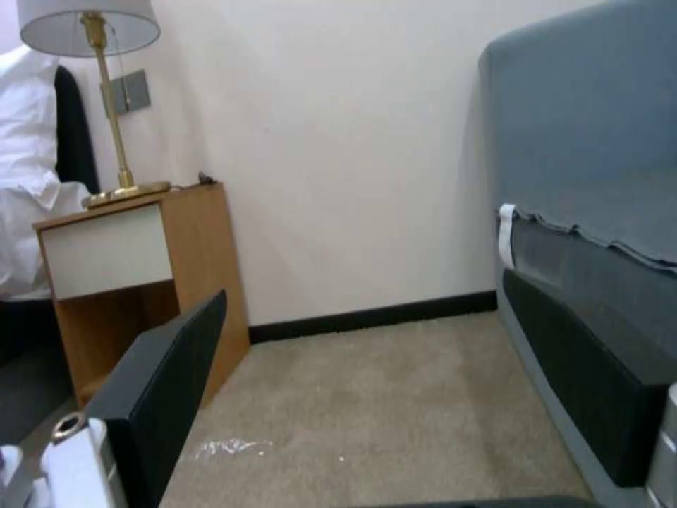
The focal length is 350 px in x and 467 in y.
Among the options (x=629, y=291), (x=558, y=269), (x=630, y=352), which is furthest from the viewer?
(x=558, y=269)

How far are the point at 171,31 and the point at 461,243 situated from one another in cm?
104.7

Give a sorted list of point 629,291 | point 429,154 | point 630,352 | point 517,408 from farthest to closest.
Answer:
point 429,154
point 517,408
point 629,291
point 630,352

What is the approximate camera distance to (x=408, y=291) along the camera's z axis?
3.626 feet

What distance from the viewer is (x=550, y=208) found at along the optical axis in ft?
1.731

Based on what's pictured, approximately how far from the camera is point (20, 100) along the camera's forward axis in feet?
3.461

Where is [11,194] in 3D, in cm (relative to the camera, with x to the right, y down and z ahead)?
(-90.5, -11.6, 95.4)

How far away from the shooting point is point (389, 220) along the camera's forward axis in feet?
3.546

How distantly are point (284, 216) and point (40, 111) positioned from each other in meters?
0.800

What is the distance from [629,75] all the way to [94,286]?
1336 mm

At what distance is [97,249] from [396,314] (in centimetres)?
85.2

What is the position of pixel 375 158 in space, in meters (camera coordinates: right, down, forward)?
(0.112, -0.210, 1.059)

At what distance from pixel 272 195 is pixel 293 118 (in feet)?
0.640

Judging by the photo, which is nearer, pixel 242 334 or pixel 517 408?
pixel 517 408

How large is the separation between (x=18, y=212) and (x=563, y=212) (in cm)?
129.1

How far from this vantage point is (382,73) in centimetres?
101.8

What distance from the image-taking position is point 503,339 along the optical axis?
91.6cm

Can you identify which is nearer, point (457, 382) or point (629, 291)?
point (629, 291)

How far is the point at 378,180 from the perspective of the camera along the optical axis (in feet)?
3.502

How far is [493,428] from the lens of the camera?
25.44 inches

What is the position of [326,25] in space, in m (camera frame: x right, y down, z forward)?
(-0.037, -0.500, 1.026)

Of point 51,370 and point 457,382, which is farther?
point 51,370

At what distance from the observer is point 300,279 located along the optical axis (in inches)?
45.69
